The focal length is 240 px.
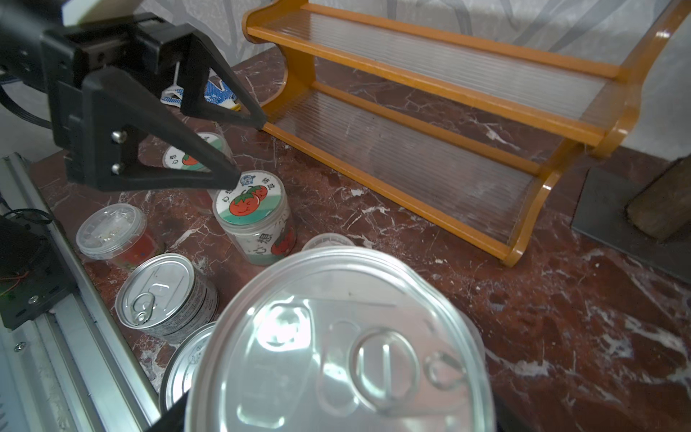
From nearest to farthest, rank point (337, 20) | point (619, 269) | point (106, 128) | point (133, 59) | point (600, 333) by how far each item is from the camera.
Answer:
1. point (106, 128)
2. point (133, 59)
3. point (600, 333)
4. point (619, 269)
5. point (337, 20)

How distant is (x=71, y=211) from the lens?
0.399m

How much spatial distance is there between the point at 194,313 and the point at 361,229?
22.5 centimetres

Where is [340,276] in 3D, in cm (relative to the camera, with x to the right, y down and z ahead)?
(0.1, 1.9, 8.2)

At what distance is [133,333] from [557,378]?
467mm

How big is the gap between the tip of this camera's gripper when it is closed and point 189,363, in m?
0.165

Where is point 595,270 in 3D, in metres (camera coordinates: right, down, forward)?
(0.324, 0.062, 0.305)

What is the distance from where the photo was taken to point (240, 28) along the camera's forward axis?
2.334ft

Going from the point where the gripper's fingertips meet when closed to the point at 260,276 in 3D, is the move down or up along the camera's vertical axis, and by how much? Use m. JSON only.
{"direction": "up", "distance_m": 0.032}

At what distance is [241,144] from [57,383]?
389mm

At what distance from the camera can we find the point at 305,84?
539 millimetres

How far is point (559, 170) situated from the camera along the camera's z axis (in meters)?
0.301

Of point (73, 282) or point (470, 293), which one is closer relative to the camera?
point (470, 293)

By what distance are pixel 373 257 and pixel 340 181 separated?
0.332 m

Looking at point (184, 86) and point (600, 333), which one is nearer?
point (184, 86)

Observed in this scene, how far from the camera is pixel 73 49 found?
0.388 feet

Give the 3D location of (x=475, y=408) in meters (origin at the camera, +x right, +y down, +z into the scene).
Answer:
(0.032, 0.042, 0.057)

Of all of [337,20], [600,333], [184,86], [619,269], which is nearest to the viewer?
[184,86]

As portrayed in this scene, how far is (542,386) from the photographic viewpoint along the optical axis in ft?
0.789

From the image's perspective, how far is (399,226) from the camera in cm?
35.4

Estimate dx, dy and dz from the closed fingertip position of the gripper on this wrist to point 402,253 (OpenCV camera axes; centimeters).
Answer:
(8.6, -0.5, 23.3)

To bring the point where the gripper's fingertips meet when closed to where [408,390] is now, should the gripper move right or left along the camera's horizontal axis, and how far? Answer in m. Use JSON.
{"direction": "right", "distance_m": 0.017}

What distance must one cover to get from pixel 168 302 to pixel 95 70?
0.195 meters

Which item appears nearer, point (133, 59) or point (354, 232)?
point (133, 59)

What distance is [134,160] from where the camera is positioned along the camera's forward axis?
0.149m

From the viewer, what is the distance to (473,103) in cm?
25.2

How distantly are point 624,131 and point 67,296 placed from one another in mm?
613
